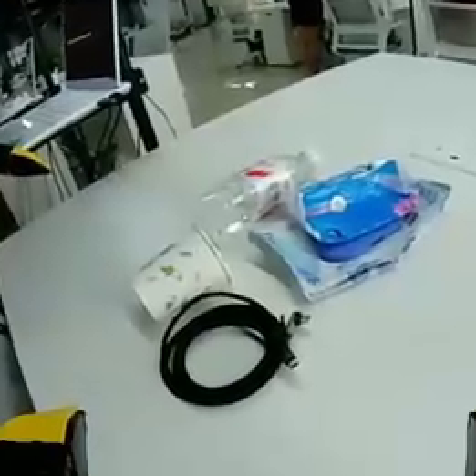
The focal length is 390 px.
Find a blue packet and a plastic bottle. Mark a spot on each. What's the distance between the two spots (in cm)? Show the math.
Blue packet: pixel (354, 208), depth ≈ 41.5 cm
Plastic bottle: pixel (270, 183), depth ≈ 44.8 cm
Difference across the image ≈ 9.7 cm
Depth difference = 44.8 − 41.5 = 3.3 cm
Straight-line distance = √(difference across the image² + depth difference²) = √(9.7² + 3.3²) = 10.2 cm
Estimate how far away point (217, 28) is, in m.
4.602
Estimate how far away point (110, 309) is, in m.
0.391
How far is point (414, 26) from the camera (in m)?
3.100
